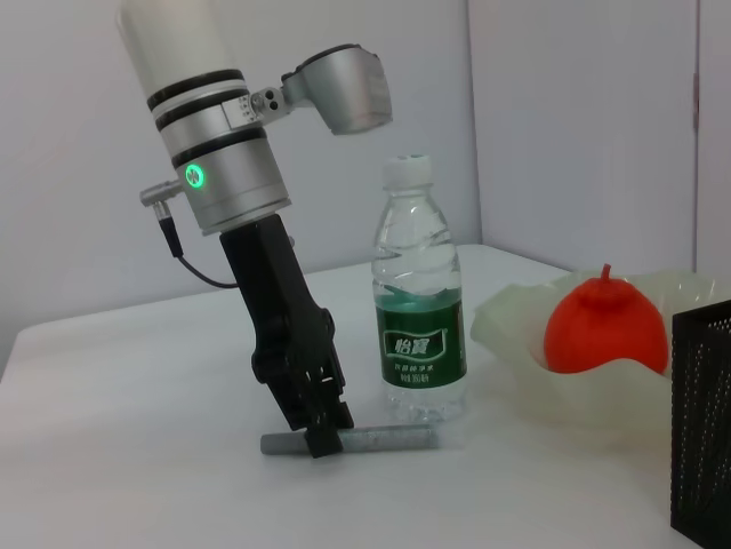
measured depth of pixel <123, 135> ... 31.7 inches
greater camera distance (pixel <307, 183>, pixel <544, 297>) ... Pixel <307, 183>
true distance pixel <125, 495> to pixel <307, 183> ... 21.3 inches
